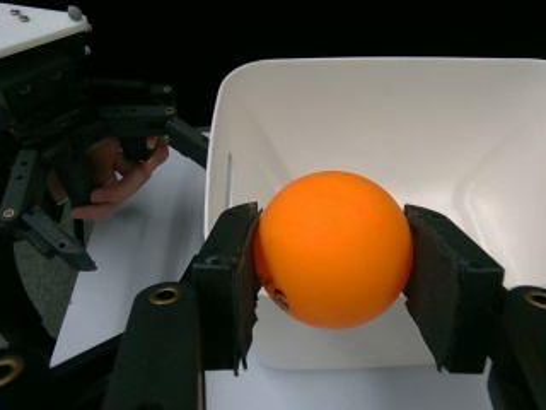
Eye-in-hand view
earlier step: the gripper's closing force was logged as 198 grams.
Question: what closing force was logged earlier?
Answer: 198 grams

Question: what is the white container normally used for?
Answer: holding or storing things

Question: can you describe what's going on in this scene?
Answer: a dark gripper is holding an orange ball between its two fingers, above a white container on a light surface. on the left, a hand is holding part of another dark mechanical device. the background at the top is black.

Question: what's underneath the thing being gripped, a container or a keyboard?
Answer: container

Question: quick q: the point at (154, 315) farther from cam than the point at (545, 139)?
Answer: no

